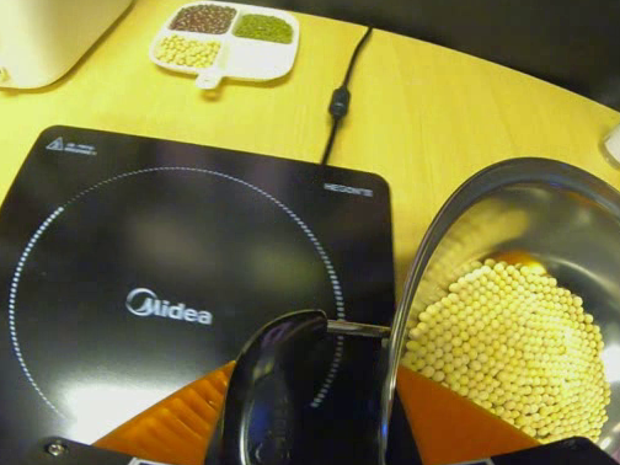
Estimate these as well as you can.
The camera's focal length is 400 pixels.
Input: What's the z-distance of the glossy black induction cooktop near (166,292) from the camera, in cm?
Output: 21.2 cm
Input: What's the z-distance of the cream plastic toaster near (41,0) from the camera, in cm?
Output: 22.5 cm
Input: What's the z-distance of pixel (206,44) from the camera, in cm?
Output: 37.4 cm
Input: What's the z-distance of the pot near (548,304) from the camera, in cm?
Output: 21.4 cm
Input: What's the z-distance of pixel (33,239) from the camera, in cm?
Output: 20.8 cm
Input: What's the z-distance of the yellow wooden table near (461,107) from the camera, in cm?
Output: 41.9 cm
